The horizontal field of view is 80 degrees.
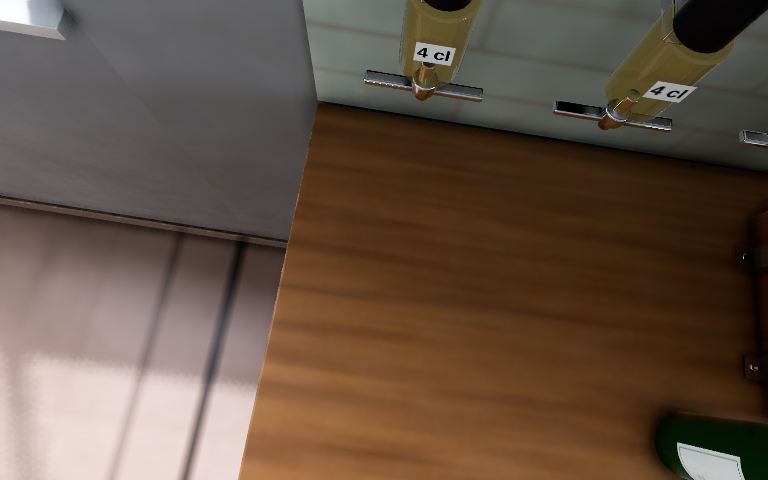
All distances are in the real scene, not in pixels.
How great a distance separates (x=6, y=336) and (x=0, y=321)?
5.3cm

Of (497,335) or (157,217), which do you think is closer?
(497,335)

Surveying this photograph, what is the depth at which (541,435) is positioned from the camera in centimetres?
52.7

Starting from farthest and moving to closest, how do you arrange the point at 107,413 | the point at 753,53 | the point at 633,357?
1. the point at 107,413
2. the point at 633,357
3. the point at 753,53

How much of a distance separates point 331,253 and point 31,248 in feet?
4.57

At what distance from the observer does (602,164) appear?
2.052 feet

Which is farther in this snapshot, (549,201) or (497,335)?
(549,201)

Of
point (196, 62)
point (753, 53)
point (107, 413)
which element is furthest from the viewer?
point (107, 413)

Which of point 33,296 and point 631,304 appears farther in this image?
point 33,296

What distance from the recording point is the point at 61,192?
4.237ft

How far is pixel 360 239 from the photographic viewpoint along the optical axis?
0.58m

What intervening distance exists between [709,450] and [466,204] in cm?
36.2

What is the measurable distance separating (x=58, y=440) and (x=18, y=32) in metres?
1.25

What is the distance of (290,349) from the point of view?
0.54 metres

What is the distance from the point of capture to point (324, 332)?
545mm

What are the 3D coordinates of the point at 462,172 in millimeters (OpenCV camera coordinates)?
(105, -91, 611)

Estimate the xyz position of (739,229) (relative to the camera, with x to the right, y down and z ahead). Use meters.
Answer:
(0.476, -0.014, 0.610)

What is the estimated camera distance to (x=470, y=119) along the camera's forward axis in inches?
24.35

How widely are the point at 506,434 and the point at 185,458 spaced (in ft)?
3.78

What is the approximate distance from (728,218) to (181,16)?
73.5 centimetres

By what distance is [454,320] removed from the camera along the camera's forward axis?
1.828ft

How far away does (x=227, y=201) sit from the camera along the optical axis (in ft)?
3.76

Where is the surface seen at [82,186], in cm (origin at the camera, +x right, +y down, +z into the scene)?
(-79.8, -14.2, 120.5)
